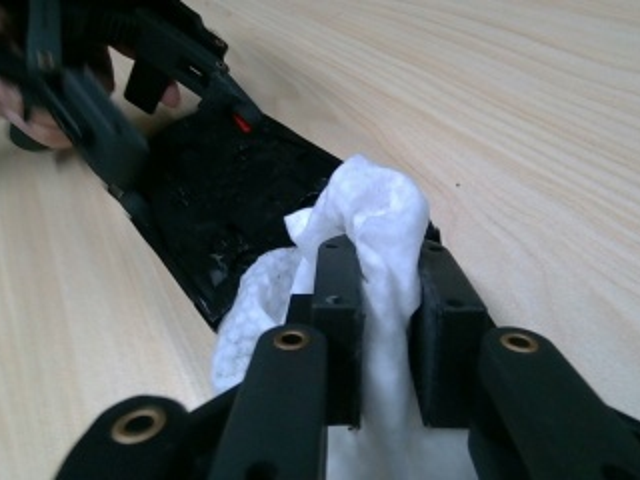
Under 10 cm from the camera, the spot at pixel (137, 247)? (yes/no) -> no
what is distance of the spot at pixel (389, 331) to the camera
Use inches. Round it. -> 3 in
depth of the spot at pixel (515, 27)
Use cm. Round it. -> 24 cm
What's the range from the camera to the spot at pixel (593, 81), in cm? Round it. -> 19 cm
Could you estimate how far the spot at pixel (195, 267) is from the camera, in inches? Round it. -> 6 in
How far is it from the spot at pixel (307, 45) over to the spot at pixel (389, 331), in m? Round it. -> 0.25 m
